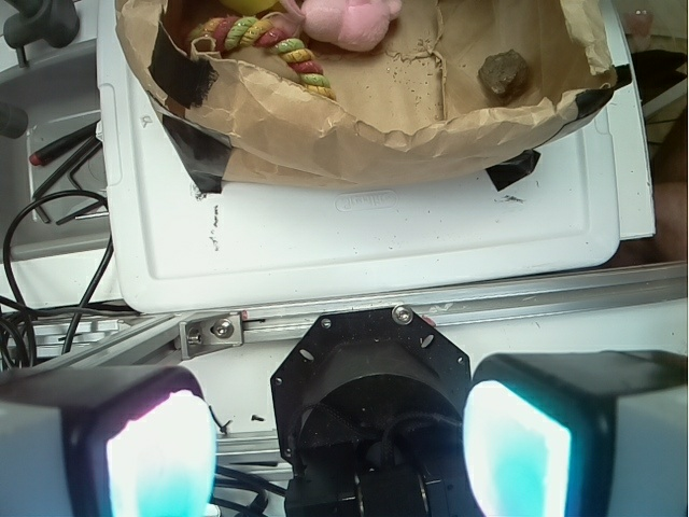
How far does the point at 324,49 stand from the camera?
28.5cm

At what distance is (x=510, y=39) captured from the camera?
273 mm

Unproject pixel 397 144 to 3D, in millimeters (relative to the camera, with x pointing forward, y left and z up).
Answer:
(184, -37, 62)

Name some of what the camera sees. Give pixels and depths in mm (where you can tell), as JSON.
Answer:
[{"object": "metal rail", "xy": [516, 296]}, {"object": "white tray", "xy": [355, 232]}, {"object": "rock", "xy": [502, 74], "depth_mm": 261}]

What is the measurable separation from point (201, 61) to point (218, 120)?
29mm

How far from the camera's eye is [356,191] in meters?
0.289

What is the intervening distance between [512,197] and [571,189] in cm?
5.2

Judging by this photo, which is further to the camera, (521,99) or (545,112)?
(521,99)

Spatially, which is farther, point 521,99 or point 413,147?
point 521,99

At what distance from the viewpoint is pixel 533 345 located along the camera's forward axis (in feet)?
0.962

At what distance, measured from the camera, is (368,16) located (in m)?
0.247

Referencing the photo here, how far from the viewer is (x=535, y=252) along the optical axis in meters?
0.287

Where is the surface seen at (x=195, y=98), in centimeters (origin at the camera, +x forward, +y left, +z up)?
(18.1, 6.9, 8.6)

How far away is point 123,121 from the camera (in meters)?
0.290

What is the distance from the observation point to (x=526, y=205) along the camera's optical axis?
28.7 cm

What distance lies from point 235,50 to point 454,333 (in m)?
0.271

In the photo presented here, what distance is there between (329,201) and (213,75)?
0.139 m
